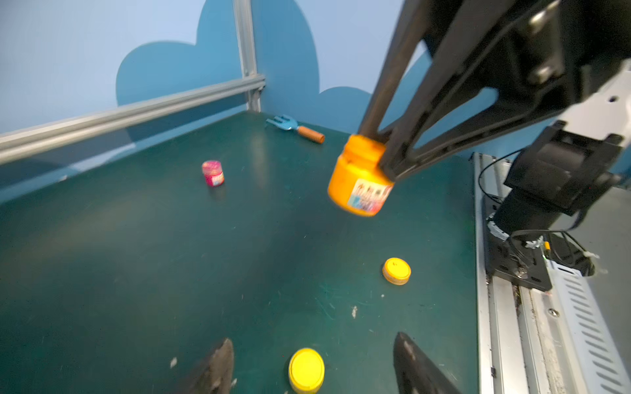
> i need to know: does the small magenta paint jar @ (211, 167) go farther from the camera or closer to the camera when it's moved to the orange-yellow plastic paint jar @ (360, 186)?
closer
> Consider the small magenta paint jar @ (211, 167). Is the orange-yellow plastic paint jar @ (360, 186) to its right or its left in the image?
right
